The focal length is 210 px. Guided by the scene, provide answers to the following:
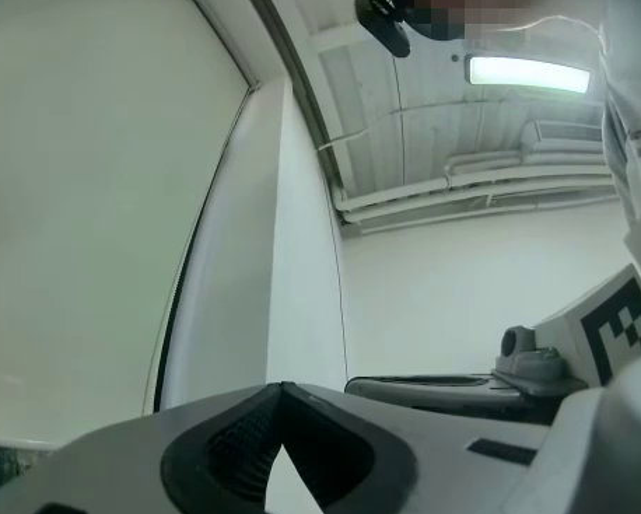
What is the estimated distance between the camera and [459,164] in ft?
5.594

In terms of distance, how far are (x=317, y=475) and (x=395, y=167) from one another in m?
2.180

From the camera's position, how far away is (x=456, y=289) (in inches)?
65.17

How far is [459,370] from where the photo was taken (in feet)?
4.354

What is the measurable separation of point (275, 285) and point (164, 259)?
0.712 feet

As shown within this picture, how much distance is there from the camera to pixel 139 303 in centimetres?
25.2

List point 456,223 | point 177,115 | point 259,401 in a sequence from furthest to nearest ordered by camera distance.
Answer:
point 456,223
point 177,115
point 259,401

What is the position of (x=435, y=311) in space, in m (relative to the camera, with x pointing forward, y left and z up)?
(1.600, -0.927, -0.408)

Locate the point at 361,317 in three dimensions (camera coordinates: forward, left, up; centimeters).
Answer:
(169.0, -34.5, -48.1)

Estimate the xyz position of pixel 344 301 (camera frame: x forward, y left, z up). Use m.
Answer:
(1.183, -0.142, -0.249)

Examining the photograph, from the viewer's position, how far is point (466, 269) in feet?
5.647

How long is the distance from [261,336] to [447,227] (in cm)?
216.9

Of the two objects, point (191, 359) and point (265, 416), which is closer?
point (265, 416)

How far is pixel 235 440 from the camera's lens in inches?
2.06

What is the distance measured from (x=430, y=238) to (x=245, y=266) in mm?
1978

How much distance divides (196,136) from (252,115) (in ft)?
1.230

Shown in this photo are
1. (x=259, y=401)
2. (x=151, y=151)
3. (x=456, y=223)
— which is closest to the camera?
(x=259, y=401)

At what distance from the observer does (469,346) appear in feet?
4.586

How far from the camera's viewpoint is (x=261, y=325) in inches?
11.43

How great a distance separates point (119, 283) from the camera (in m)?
0.224

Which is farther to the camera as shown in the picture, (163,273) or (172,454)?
(163,273)

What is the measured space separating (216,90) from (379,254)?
5.690 feet

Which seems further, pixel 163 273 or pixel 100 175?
pixel 163 273
